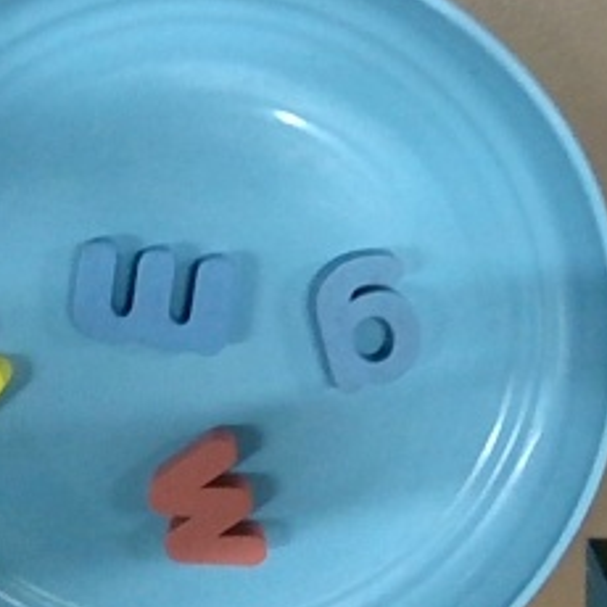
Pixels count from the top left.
Which direction on screen, down or up, brings the red letter to the blue plate located at (244,75)?
a. down
b. up

b

is the red letter less than 10 millimetres across
a. No
b. Yes

a

The camera is staying still. Which way should the red letter move so it's centred from side to side in the photo?
a. left
b. right

b

